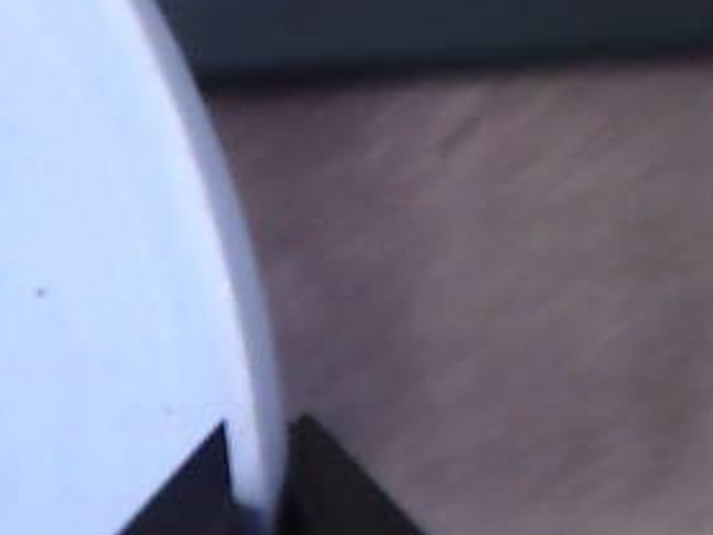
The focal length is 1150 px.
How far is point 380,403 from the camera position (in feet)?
0.875

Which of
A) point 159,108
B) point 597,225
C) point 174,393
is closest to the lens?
point 159,108

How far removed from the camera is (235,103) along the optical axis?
1.007 ft

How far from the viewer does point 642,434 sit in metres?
0.238

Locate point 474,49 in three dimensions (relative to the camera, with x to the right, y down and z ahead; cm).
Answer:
(2.8, -5.1, 27.1)

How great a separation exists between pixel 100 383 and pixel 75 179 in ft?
0.084

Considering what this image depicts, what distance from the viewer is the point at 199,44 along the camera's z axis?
312 millimetres

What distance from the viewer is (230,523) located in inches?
3.90

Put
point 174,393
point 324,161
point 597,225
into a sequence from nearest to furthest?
1. point 174,393
2. point 597,225
3. point 324,161

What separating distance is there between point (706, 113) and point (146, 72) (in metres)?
0.177

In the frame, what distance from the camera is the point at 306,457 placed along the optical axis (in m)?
0.114

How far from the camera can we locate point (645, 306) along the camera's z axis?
244 mm

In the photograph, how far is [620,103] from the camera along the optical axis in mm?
256

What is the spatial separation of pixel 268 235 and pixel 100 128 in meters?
0.159

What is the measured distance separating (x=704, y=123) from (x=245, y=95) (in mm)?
119

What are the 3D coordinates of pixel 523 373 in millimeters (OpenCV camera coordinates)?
(35, 22, 252)

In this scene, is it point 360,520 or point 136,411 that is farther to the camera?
point 136,411

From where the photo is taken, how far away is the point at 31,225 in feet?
0.474

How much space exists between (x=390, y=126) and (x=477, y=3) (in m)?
0.036

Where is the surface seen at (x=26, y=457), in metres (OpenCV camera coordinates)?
(-0.044, 0.025, 0.152)

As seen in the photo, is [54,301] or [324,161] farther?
[324,161]

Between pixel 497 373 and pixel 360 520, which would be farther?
pixel 497 373
